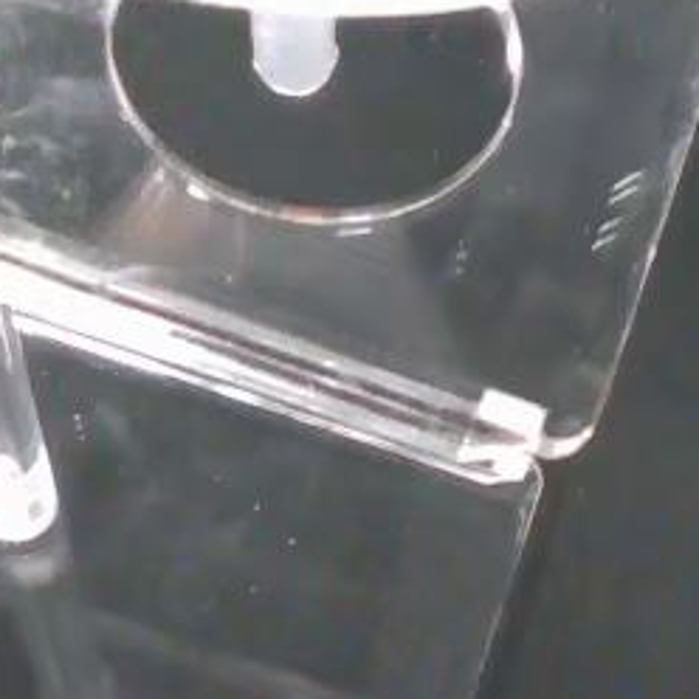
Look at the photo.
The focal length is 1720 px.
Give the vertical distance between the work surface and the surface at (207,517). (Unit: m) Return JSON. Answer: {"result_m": 0.000}
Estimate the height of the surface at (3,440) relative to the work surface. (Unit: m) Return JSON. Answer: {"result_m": 0.045}
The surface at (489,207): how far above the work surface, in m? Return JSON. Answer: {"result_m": 0.179}
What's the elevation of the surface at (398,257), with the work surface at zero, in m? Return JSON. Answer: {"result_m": 0.179}
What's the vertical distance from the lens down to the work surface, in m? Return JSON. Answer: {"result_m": 0.335}
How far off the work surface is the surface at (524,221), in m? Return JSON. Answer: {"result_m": 0.179}
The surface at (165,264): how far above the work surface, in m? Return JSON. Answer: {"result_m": 0.178}
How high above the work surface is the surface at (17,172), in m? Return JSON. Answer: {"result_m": 0.177}
